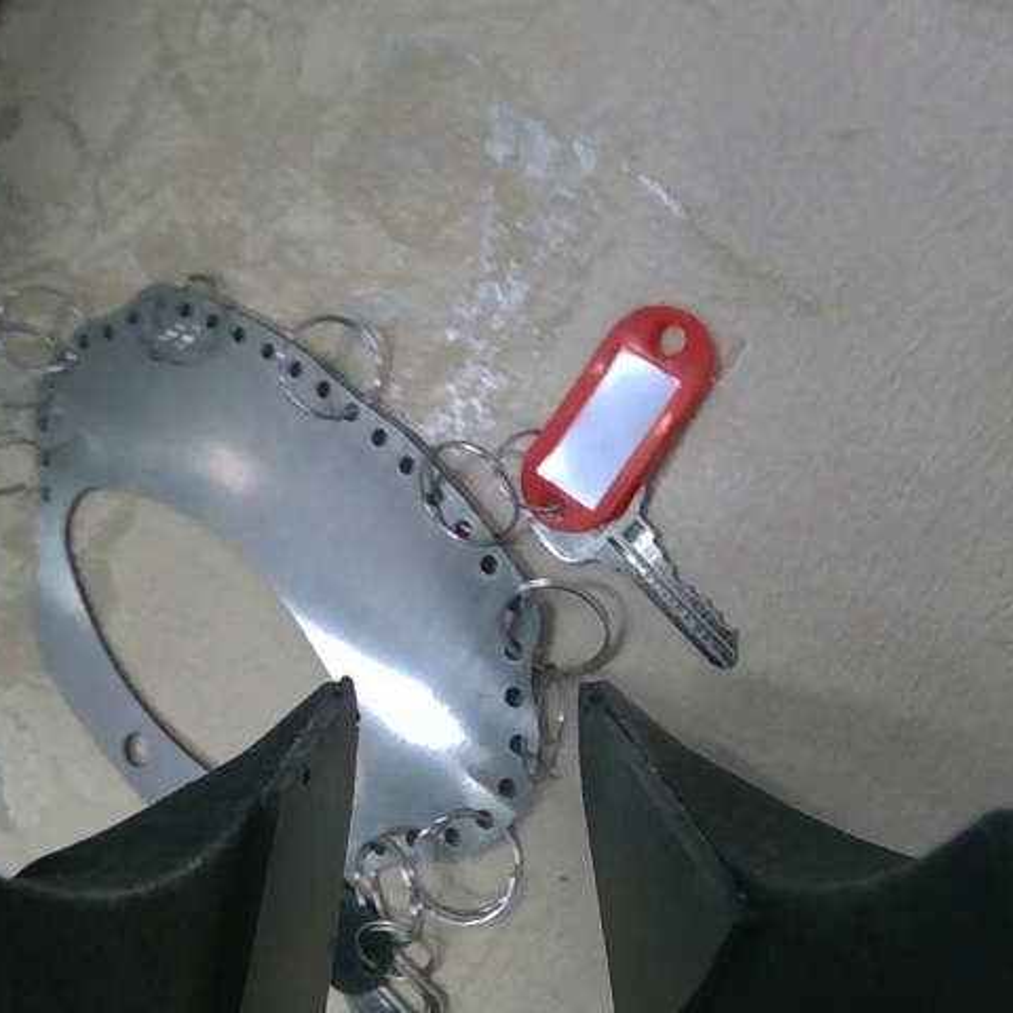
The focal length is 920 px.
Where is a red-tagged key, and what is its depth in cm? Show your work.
Pixel: (632, 399)
Edges: (548, 524), (690, 314)
Span in pixels = √((690 - 548)² + (524 - 314)²) = 254 px
Actual span ≈ 5.0 cm
Depth = focal length · actual span / span in pixels = 920 · 5.0 / 254 = 18.1 cm
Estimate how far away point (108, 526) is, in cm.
24.5
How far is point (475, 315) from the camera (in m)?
0.198
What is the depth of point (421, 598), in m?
0.203
